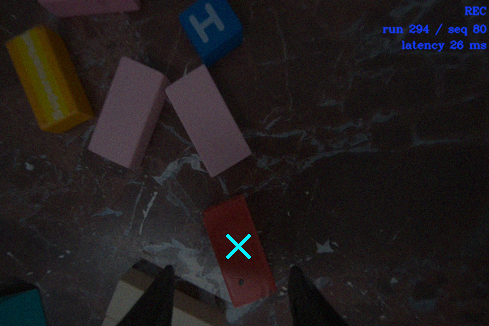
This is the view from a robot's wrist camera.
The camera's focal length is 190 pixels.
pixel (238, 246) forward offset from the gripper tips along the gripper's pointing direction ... 23 mm
